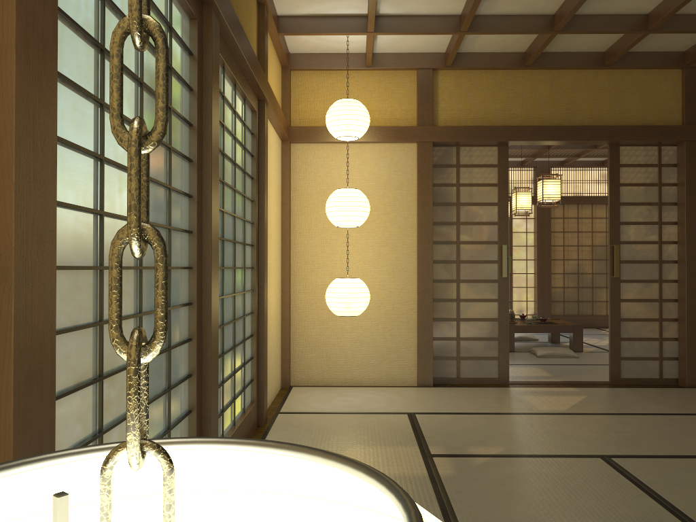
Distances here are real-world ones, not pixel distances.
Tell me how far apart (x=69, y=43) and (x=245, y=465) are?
1.47 metres

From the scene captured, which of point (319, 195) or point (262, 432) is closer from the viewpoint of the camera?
point (262, 432)

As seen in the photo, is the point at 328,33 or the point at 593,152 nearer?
the point at 328,33

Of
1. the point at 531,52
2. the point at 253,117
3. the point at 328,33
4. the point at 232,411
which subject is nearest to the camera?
the point at 232,411

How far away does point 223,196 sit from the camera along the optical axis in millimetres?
3139

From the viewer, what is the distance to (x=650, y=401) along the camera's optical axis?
484 cm

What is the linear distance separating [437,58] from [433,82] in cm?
21

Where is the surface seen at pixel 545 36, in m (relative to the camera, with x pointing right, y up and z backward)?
(1.59, 1.81, -4.87)

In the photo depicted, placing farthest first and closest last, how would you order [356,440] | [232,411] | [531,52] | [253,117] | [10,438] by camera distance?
1. [531,52]
2. [253,117]
3. [356,440]
4. [232,411]
5. [10,438]

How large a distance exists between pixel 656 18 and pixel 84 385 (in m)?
4.72

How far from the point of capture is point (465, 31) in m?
4.67

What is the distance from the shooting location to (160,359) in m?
2.15

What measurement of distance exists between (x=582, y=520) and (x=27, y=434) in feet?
7.45

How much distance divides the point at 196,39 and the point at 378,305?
3.40 metres

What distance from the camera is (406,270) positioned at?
5.53 m

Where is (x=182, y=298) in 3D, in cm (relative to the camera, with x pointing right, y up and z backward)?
(-67, -15, -243)

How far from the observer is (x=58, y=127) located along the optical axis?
1.42 meters

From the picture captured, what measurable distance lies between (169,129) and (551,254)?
9.63 m

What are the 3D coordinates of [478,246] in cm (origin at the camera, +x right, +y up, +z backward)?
(122, 14, -565)

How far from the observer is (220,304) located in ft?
10.2

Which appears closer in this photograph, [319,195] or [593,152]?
[319,195]

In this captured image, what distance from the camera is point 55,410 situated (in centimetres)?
134

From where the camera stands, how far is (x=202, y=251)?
2622 mm
